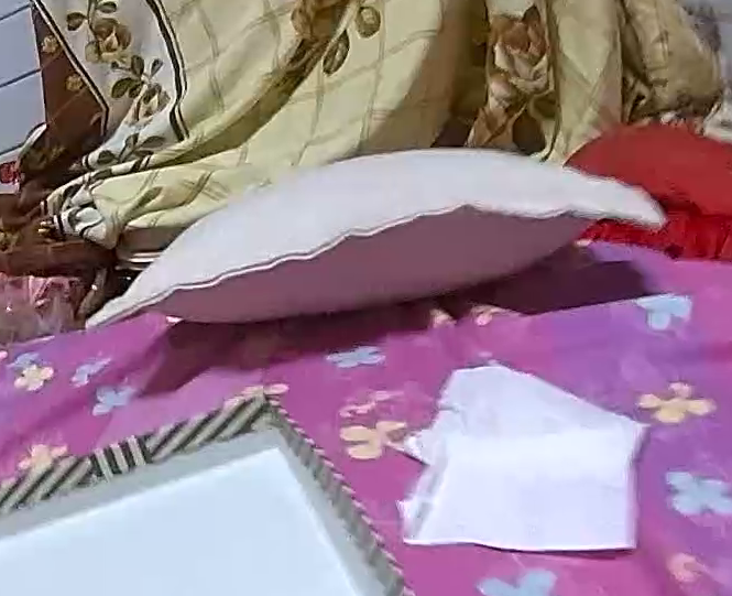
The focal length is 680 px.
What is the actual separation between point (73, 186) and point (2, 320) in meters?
0.225

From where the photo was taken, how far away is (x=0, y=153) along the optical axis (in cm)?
109.7

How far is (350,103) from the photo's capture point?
840 mm

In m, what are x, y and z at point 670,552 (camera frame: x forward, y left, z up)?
(0.249, -0.134, -0.092)

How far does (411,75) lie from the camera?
79.5cm

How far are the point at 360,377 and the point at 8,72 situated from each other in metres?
0.962

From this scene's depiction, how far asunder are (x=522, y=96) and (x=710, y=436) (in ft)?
2.075

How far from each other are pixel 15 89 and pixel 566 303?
3.308 ft

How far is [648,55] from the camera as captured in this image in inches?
34.64

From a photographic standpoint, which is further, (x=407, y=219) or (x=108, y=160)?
(x=108, y=160)

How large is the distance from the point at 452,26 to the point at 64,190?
0.591 m

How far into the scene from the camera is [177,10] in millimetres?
935

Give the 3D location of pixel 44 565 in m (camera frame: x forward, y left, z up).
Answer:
(0.311, 0.170, -0.143)

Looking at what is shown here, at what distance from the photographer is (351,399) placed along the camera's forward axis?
17.58 inches

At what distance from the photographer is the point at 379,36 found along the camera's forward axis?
2.755 feet

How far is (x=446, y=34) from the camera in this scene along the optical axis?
81.6 cm

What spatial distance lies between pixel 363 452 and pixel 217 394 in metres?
0.145

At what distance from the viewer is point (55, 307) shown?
793 millimetres

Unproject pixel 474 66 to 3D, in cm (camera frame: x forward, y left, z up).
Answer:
(89.5, -16.7, 32.0)

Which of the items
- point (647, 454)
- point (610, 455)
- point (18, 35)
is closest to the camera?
point (610, 455)

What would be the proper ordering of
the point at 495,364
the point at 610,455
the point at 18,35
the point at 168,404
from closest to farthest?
1. the point at 610,455
2. the point at 495,364
3. the point at 168,404
4. the point at 18,35

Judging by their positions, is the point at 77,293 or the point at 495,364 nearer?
the point at 495,364

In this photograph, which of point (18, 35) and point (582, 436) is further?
point (18, 35)
